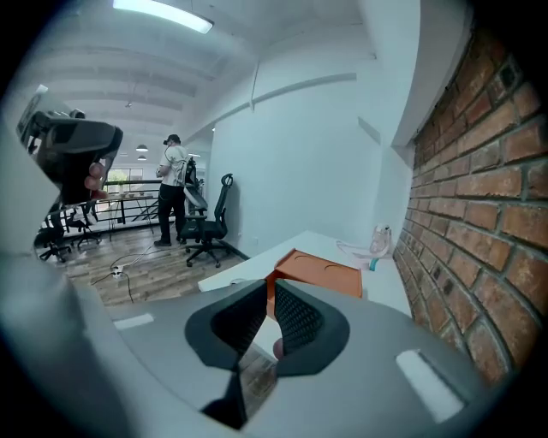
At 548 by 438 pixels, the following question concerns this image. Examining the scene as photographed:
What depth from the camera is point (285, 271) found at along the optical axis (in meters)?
0.350

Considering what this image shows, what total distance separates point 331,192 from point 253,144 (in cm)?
110.1

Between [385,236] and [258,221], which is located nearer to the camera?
[385,236]

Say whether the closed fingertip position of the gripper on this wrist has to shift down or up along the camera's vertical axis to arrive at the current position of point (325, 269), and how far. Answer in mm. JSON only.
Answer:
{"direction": "down", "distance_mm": 114}

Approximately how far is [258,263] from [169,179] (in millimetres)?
2074

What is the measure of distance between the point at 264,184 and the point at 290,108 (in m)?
0.864

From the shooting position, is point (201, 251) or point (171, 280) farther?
point (201, 251)

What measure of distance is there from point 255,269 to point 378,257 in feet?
2.153

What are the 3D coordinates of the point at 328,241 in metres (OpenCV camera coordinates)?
(0.355, 0.164, 0.782)

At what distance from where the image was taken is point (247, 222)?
163.7 centimetres

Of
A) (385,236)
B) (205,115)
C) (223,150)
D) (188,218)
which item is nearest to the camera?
(385,236)

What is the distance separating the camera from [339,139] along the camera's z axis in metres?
0.879

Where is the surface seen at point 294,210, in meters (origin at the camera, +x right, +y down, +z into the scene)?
(0.207, -0.051, 1.203)

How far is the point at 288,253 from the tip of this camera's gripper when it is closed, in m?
0.339

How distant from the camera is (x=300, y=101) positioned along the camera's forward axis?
100.7 centimetres

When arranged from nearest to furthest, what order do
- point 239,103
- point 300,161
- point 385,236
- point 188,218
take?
1. point 385,236
2. point 300,161
3. point 188,218
4. point 239,103

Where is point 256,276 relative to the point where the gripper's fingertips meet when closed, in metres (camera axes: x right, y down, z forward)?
(-0.049, 0.153, 0.304)

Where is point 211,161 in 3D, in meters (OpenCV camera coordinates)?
(-1.126, -1.001, 2.102)

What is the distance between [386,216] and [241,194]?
1528 millimetres

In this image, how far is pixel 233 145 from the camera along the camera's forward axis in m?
1.677

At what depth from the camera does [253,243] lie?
160.8cm

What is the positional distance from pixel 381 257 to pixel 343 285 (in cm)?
49.9

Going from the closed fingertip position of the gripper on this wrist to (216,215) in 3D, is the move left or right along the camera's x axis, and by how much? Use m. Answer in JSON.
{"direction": "left", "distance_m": 0.724}

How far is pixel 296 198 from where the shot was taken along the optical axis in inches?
46.43

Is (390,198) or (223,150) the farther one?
(223,150)

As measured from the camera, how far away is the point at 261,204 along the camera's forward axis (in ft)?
4.780

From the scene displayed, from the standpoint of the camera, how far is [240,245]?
70.97 inches
